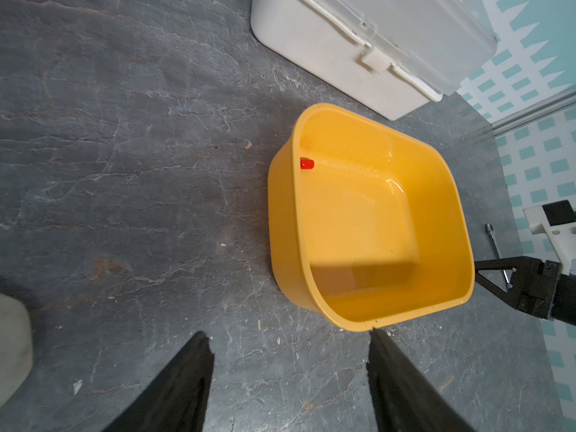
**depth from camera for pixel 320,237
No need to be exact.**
It's 10 inches away.

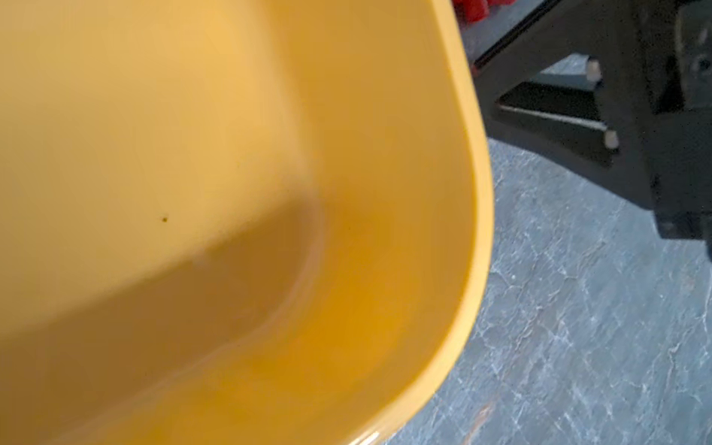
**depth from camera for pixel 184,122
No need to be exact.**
It's 6 inches away.

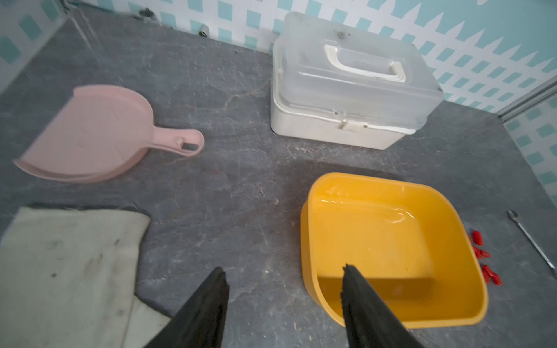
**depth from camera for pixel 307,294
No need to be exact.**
It's 10 inches away.

